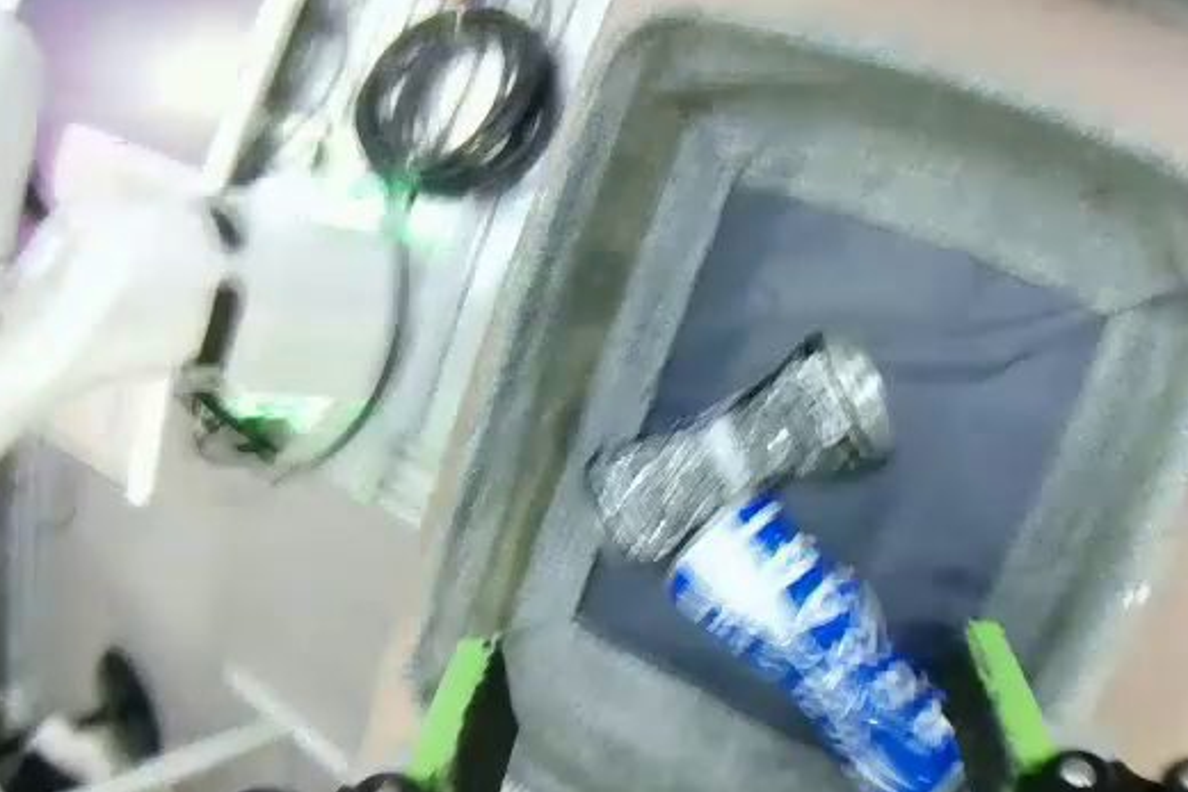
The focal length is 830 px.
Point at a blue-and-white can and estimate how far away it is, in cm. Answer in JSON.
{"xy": [755, 580], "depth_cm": 31.2}
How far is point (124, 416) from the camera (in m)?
0.608
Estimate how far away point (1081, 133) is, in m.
0.222
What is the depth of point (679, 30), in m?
0.267
